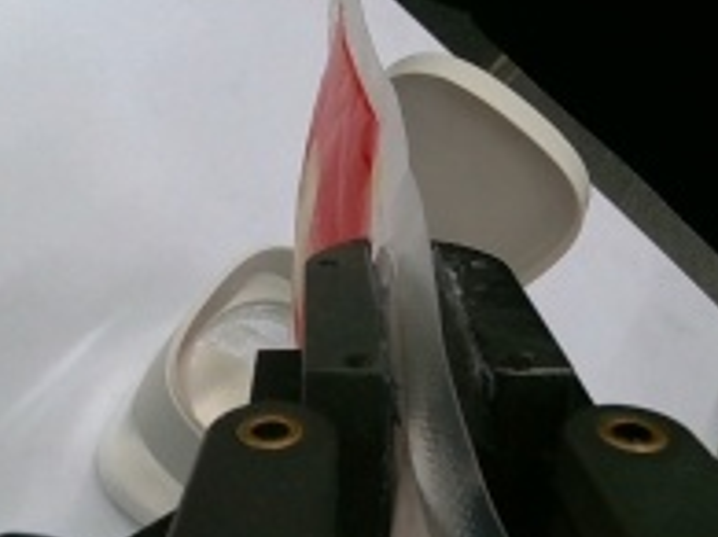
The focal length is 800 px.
Question: Taking the spot at (31, 347) as the reference, how far behind it is the spot at (609, 259) in depth?
Answer: I'd say 0.173 m.

Question: The spot at (351, 406) — depth?
Answer: About 0.082 m from the camera.

Question: quick q: the spot at (215, 123) farther from cam than the spot at (443, 126)?
Answer: yes

